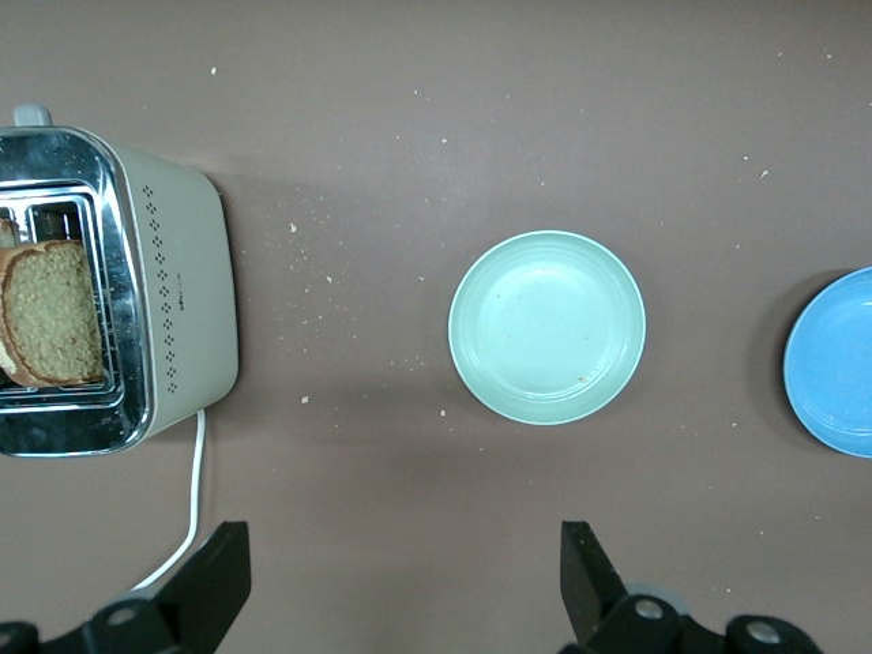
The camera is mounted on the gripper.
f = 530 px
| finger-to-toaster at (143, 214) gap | 357 mm |
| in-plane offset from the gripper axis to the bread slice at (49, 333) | left: 270 mm, then up: 43 mm |
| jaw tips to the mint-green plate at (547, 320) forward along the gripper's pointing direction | 389 mm |
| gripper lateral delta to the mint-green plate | right: 120 mm |
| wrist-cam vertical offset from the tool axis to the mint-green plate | up: 41 mm |
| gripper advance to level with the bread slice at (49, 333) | 214 mm |
